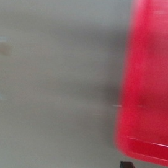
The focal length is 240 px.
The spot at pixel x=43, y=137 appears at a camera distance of 540 millimeters.
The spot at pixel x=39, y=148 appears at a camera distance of 554 millimeters.
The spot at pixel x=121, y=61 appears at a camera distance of 439 millimeters.
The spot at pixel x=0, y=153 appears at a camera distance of 592 millimeters.
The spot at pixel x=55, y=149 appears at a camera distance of 543 millimeters.
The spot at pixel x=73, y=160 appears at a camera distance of 539 millimeters.
